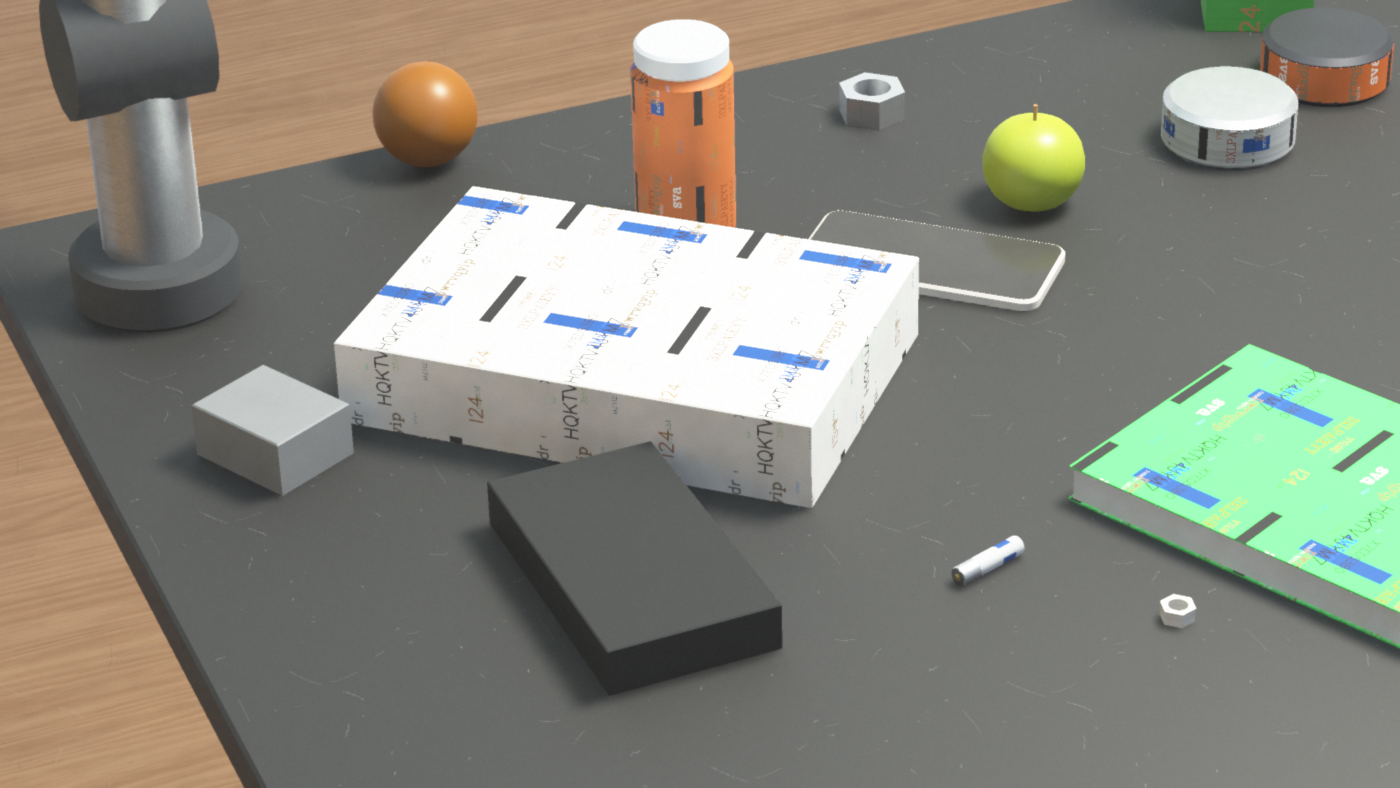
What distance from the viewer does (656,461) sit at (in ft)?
6.048

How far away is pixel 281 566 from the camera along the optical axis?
1.816m

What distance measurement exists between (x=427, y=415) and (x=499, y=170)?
12.59 inches

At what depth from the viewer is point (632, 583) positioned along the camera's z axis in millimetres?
1746

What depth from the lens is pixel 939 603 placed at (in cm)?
177.4

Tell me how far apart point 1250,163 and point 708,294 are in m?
0.415

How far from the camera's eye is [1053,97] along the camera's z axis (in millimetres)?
2262

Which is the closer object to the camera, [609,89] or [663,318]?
[663,318]

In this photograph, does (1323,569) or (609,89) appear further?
(609,89)

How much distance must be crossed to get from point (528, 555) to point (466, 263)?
0.833 feet

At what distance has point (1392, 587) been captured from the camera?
1740 mm

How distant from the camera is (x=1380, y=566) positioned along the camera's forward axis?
5.762ft

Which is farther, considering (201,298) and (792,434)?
(201,298)

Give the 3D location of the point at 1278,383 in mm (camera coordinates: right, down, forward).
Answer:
(321, -6, 1910)

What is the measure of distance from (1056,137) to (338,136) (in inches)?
69.55

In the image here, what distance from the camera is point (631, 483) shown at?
5.989 feet

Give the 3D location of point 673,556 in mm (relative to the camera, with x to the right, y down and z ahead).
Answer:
(-14, 83, 1766)
